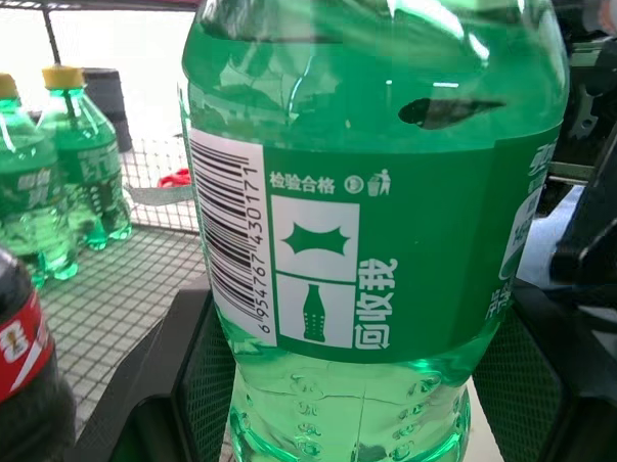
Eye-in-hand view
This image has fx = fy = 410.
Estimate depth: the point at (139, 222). 43 centimetres.
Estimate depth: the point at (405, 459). 8 centimetres.
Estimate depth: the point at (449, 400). 7 centimetres.
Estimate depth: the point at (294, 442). 8 centimetres.
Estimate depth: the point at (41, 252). 31 centimetres.
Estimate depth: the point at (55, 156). 30 centimetres.
